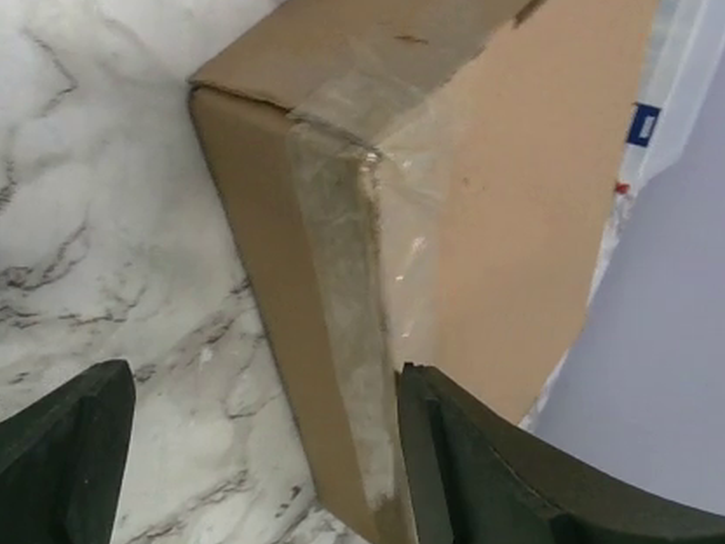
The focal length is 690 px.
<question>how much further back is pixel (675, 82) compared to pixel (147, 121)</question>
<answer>28.3 cm.</answer>
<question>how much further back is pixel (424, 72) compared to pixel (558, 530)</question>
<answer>10.0 cm.</answer>
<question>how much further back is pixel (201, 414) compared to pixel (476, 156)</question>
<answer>5.0 cm.</answer>
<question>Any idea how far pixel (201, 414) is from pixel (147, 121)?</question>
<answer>11.4 cm.</answer>
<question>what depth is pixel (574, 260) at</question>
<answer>32.7 cm.</answer>
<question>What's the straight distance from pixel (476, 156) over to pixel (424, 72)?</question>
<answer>3.5 cm.</answer>
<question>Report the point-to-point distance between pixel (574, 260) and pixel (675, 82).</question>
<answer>19.9 cm.</answer>
